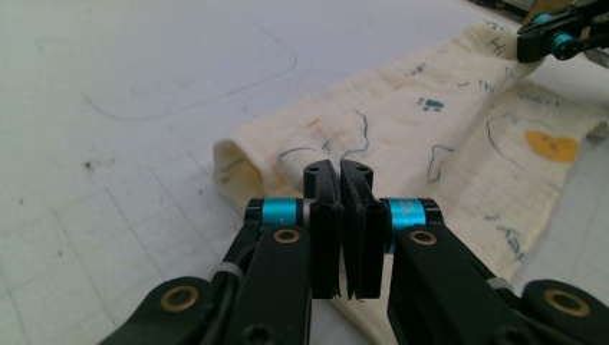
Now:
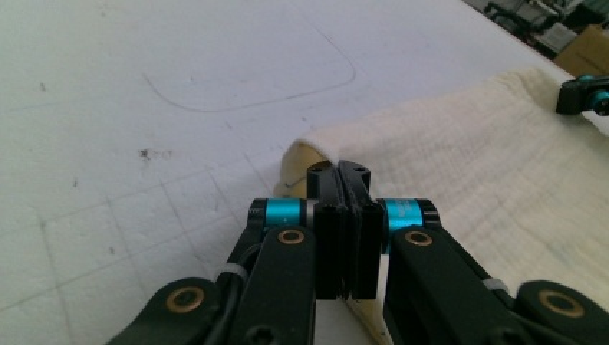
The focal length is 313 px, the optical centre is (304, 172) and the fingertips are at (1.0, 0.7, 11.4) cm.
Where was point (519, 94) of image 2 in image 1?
[474, 50]
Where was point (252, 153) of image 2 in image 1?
[194, 148]
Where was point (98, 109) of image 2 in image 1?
[40, 133]
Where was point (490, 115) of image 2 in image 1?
[448, 80]
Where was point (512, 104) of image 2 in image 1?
[469, 63]
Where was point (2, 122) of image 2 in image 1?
out of view
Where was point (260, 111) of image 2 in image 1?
[201, 110]
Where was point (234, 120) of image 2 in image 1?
[175, 122]
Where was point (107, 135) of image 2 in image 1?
[50, 155]
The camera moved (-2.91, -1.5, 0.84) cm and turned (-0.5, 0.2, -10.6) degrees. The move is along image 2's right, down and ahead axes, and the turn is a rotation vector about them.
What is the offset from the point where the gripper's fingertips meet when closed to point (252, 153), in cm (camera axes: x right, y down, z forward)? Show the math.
Same point in image 1: (194, 148)
Lens distortion: small
Corrected for the turn = (194, 148) rotated by (0.5, -0.2, 10.6) degrees = (199, 125)
Disparity in x = 199 - 252 = -53 px
Pixels from centre = 199 - 304 = -105 px
Depth = (focal length * move right - pixels from centre * move ahead) / disparity = (313 * (-2.91) - (-105) * 0.84) / (-53) = (-910.83 - (-88.2)) / (-53) = -822.63 / (-53) = 15.5 cm
Right of the camera = (x - centre x) * depth / focal length = (252 - 304) * 15.5 / 313 = -2.6 cm
Down from the camera = (y - centre y) * depth / focal length = (153 - 172) * 15.5 / 313 = -0.9 cm
From the fingertips = (right, down, depth) - fingertips = (-2.6, -0.9, 15.5) - (1.0, 0.7, 11.4) = (-3.6, -1.6, 4.1) cm
Would the fingertips close on that exact spot? no
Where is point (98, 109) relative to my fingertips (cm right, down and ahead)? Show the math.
Same point in image 1: (40, 133)
Lens distortion: small
Corrected for the turn = (40, 133) rotated by (0.5, -0.2, 10.6) degrees = (50, 82)
Disparity in x = 50 - 98 = -48 px
Pixels from centre = 50 - 304 = -254 px
Depth = (focal length * move right - pixels from centre * move ahead) / disparity = (313 * (-2.91) - (-254) * 0.84) / (-48) = (-910.83 - (-213.36)) / (-48) = -697.47 / (-48) = 14.5 cm
Right of the camera ~ -9.7 cm
Down from the camera ~ -2.9 cm
From the fingertips = (right, down, depth) - fingertips = (-9.7, -2.9, 14.5) - (1.0, 0.7, 11.4) = (-10.7, -3.6, 3.1) cm
Would the fingertips close on that exact spot? no
